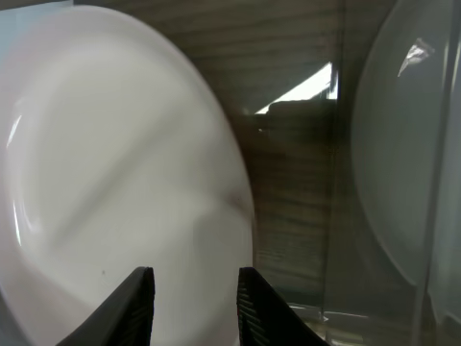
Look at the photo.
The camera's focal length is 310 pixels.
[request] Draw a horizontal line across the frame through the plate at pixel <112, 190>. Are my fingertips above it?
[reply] No
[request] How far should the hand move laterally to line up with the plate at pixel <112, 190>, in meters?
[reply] 0.046 m left
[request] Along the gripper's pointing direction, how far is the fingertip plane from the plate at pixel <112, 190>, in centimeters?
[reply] About 9.0 cm
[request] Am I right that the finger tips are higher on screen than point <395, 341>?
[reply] Yes
